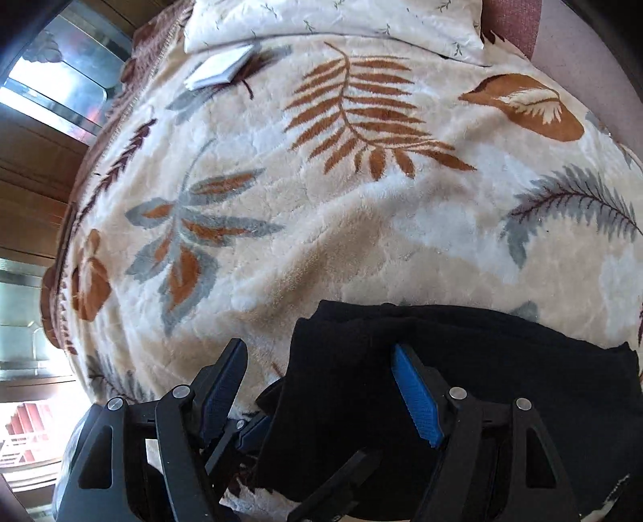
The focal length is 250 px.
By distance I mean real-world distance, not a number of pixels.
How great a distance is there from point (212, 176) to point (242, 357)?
0.469ft

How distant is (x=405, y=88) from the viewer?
0.489 ft

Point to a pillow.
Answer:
(342, 24)

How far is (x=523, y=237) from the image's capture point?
0.402 feet

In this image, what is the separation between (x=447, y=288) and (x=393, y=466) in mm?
115

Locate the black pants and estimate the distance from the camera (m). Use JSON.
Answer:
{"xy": [461, 361], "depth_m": 0.117}

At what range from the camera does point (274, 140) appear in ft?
0.551

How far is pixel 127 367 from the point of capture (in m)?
0.173

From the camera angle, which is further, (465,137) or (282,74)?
(282,74)

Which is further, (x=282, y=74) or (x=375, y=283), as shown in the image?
(x=282, y=74)

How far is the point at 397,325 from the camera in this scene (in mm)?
115

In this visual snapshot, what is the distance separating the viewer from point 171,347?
0.458 feet

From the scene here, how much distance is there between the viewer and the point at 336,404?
4.40 inches

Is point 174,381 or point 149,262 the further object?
point 149,262

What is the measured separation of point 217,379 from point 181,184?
174 mm

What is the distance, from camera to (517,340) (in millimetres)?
112

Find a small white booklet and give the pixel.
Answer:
[221, 66]

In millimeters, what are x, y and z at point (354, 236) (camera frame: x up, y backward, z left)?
(23, -141, -21)

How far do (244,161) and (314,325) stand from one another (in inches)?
5.36

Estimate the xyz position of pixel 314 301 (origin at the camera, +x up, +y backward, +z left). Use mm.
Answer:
(-15, -146, 2)
